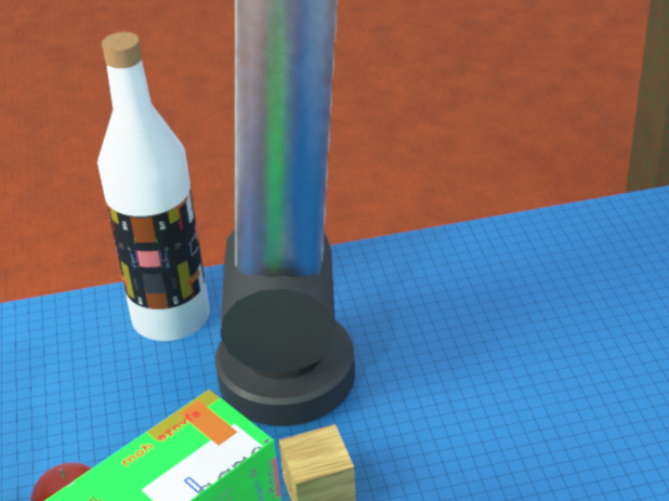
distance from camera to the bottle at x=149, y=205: 1036 mm
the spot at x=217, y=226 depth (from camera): 2532 mm
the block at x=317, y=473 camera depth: 941 mm
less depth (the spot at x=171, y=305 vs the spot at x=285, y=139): The spot at x=285, y=139
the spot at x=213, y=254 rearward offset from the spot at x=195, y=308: 1329 mm
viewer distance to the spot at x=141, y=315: 1125 mm
